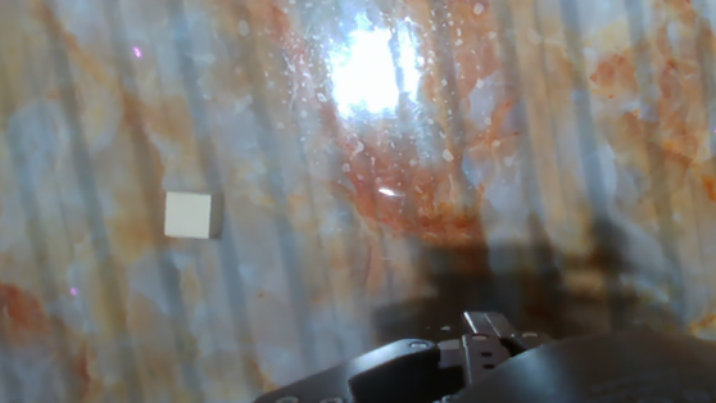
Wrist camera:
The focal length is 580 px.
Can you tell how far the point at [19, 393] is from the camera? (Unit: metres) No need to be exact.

The picture puts the point at [19, 393] at a depth of 0.45 meters.

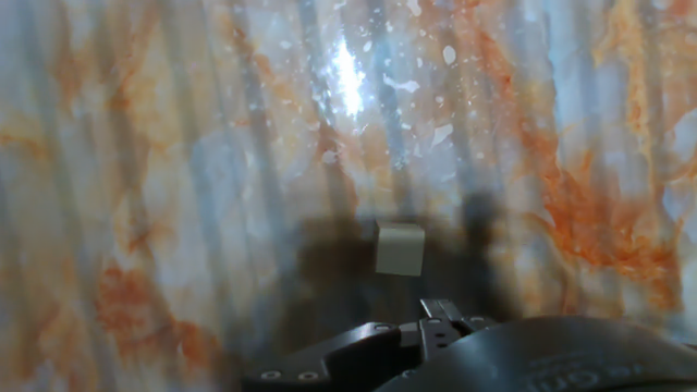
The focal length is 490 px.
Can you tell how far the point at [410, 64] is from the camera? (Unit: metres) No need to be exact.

The picture puts the point at [410, 64] at a depth of 0.33 meters.

